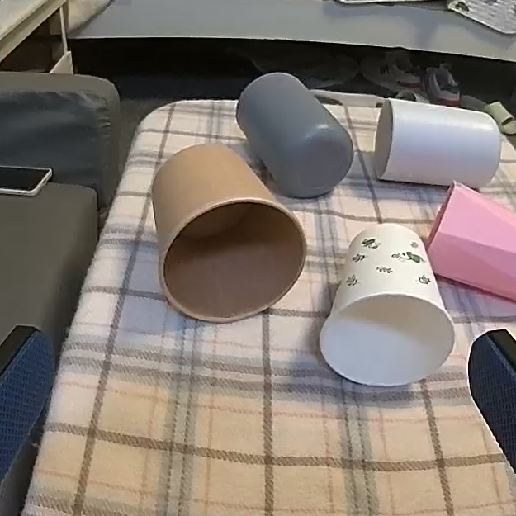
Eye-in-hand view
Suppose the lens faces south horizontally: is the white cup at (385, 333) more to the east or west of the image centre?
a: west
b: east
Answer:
a
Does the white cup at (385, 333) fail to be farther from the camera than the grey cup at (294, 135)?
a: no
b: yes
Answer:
b
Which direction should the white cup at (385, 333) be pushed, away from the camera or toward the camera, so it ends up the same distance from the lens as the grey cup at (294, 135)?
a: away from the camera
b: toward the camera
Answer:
a
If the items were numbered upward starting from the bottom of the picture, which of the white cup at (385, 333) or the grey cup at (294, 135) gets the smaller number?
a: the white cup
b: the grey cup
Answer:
a
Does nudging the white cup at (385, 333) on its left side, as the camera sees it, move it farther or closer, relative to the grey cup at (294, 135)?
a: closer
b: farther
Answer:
b
